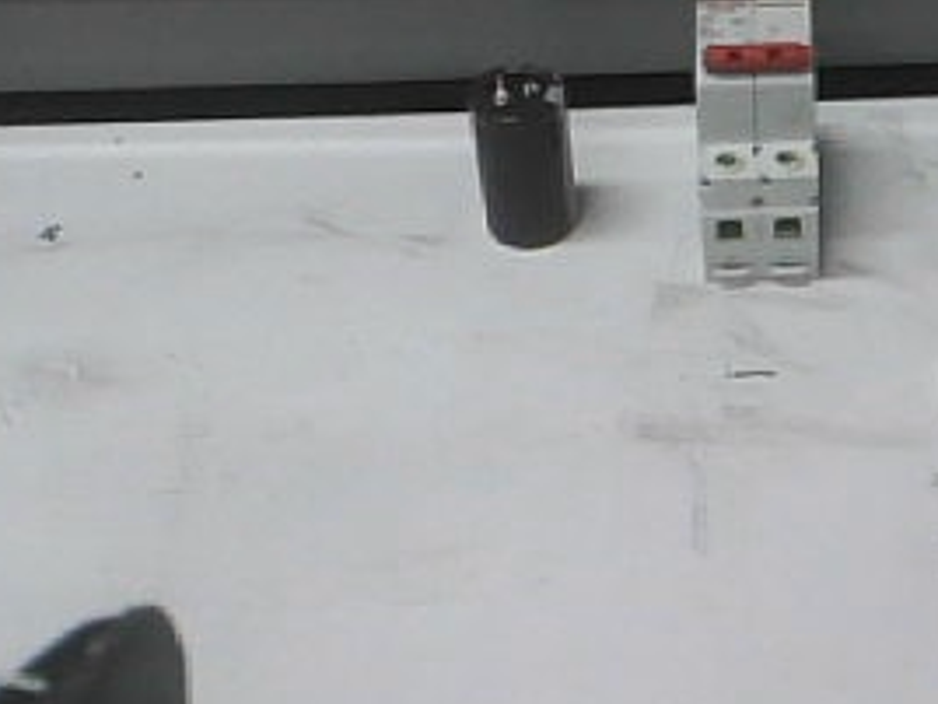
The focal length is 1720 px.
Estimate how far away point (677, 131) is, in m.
0.585
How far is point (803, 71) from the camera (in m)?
0.492
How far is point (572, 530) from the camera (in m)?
0.455
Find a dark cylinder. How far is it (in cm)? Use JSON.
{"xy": [519, 138], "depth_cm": 51.5}
